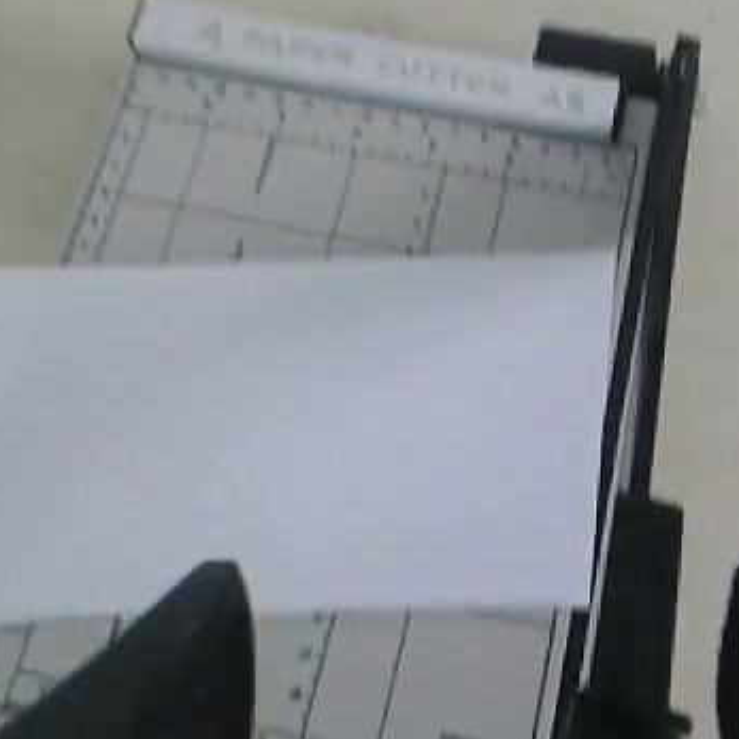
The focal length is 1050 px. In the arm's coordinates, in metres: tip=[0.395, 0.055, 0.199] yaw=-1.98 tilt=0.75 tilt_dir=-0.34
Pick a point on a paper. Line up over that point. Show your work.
Paper: pixel (373, 431)
Spot straight below the gripper: (515, 720)
Offset right in the picture ≈ -0.042 m
Offset up in the picture ≈ 0.079 m
Picture right, in the arm's axes = (cos(yaw), sin(yaw)) = (cos(-1.98), sin(-1.98)) = (-0.398, -0.917)
Picture up, in the arm's axes = (-sin(yaw), cos(yaw)) = (0.917, -0.398)
Move = offset right × picture right + offset up × picture up = -0.042 × (-0.398, -0.917) + 0.079 × (0.917, -0.398) = (0.089, 0.007) m
Goal = tip + move = (0.395, 0.055) + (0.089, 0.007) = (0.484, 0.062) m
Distance to move = √(0.089² + 0.007²) = 0.089 m
Already lined up (within 0.02 m)? 0.089 ≥ 0.02, so no
